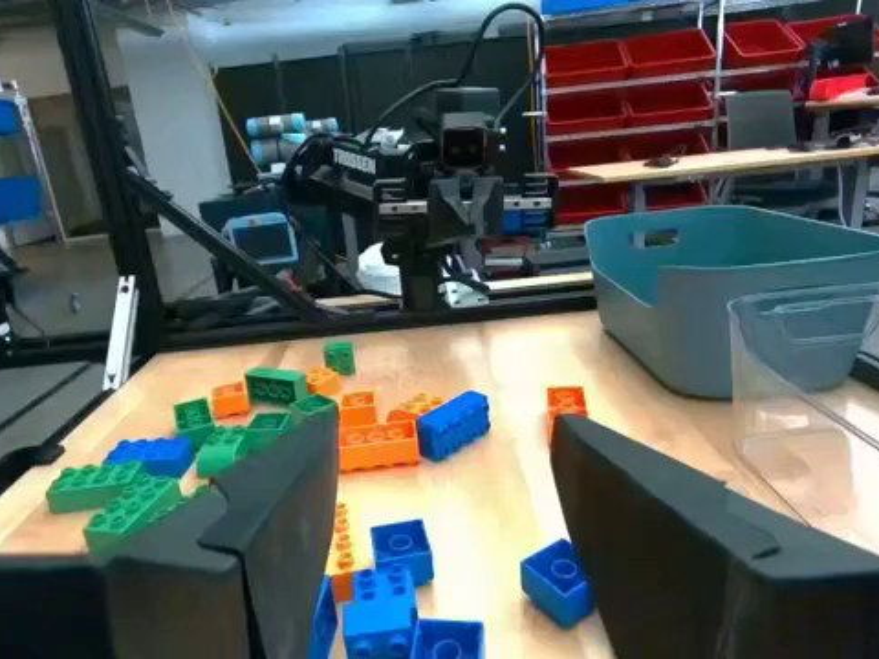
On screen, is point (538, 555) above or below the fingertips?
below
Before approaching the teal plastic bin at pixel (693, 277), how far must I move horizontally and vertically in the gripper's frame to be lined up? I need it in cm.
21.5 centimetres to the right, 6.4 centimetres down
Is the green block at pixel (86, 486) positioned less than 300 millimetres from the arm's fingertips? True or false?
false
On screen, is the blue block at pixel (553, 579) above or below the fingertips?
below
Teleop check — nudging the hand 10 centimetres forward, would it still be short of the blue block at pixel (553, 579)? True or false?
true
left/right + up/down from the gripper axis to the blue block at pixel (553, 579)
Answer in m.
0.069 metres to the right, 0.168 metres down
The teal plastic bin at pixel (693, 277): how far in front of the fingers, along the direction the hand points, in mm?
346 millimetres
